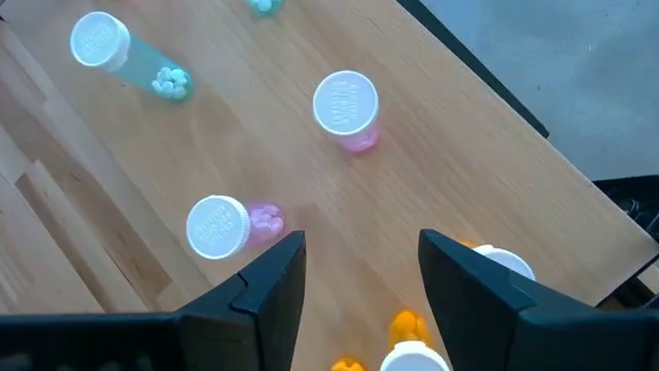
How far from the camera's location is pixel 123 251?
37.8 centimetres

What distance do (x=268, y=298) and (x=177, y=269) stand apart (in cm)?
35.0

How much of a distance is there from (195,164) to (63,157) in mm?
307

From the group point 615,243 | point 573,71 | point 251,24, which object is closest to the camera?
point 615,243

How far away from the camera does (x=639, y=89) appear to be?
1.009m

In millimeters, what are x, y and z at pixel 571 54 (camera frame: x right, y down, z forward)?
(748, -418, 1048)

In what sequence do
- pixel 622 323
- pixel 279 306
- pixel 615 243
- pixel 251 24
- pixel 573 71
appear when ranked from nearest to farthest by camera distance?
1. pixel 622 323
2. pixel 279 306
3. pixel 615 243
4. pixel 251 24
5. pixel 573 71

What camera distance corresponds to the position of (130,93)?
0.722 feet

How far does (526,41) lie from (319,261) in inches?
46.86

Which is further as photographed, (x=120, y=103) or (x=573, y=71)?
(x=573, y=71)

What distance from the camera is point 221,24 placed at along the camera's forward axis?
21.4cm

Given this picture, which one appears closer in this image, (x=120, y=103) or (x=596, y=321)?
(x=596, y=321)

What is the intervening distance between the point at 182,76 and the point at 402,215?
0.158 metres

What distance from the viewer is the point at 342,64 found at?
0.199 metres

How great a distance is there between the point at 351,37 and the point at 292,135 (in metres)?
0.068

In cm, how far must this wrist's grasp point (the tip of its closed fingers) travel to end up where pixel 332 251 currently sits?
8.6

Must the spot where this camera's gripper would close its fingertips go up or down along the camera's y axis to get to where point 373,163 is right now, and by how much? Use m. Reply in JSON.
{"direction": "up", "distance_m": 0.031}

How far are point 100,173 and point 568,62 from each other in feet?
4.152

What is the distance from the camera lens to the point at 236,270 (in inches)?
7.87

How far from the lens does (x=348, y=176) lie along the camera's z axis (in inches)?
7.63

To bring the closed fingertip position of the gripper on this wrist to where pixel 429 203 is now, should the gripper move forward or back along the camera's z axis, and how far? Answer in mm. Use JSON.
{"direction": "forward", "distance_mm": 75}

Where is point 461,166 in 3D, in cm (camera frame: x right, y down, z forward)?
(6.9, -1.1, 18.3)

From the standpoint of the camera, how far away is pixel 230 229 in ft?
0.448

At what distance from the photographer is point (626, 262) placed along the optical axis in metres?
0.166

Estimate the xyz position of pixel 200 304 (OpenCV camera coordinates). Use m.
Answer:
(-0.025, 0.021, 0.060)

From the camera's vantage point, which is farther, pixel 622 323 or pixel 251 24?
pixel 251 24

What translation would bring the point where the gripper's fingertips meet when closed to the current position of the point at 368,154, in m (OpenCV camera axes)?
(0.008, -0.037, 0.083)
